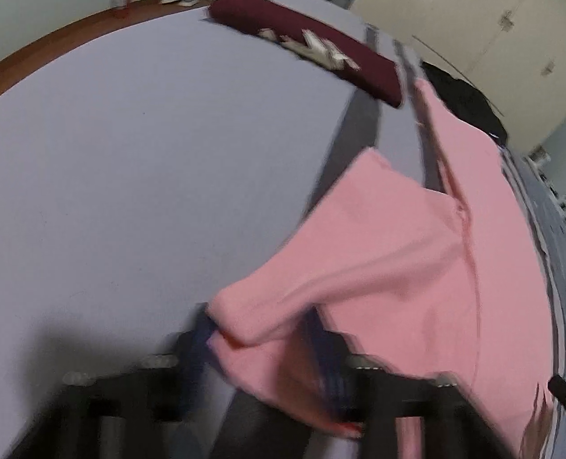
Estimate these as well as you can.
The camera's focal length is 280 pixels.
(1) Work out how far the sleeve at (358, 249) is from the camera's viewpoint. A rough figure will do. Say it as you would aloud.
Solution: fourteen centimetres
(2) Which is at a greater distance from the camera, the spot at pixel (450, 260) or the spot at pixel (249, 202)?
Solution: the spot at pixel (450, 260)
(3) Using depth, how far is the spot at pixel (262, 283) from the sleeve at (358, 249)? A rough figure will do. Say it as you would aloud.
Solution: six centimetres
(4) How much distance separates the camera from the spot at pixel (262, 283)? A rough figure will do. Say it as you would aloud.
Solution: twelve centimetres
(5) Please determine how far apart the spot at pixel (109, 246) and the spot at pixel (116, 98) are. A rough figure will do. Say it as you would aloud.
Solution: eleven centimetres
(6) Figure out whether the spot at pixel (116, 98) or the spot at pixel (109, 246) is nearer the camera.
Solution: the spot at pixel (109, 246)
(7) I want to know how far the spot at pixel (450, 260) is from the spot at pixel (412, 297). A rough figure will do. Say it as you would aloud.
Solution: six centimetres
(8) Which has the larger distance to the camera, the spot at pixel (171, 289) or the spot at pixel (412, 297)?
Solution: the spot at pixel (412, 297)
